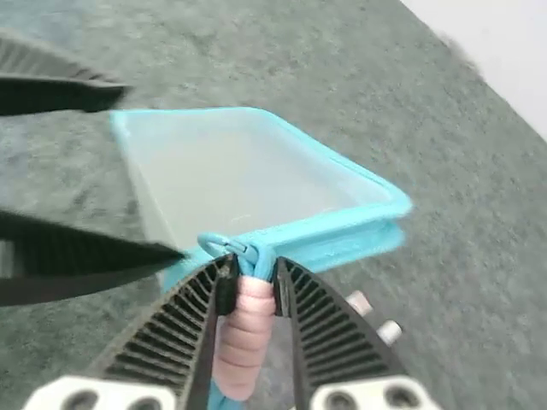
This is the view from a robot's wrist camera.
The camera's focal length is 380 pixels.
Does the gap between the lens and pixel (26, 136) exceed 20 cm?
=> yes
closest to cam between pixel (65, 85) and pixel (306, 45)?
=> pixel (65, 85)
How far away from the viewer does pixel (186, 200) sit?
=> ~28.1 cm
Pixel (20, 343) or pixel (464, 248), which one's closer?
=> pixel (20, 343)
Estimate the distance between the camera and pixel (220, 96).
=> ~35.0 cm
How far off is pixel (306, 45) from pixel (220, 96)?
=> ~11.2 cm
In the actual world, pixel (26, 136) is how far from pixel (464, 248)?
=> ~37.8 cm
Estimate, in the real 3D scene, the distance from pixel (20, 343) to pixel (186, 200).
=> ~14.2 cm
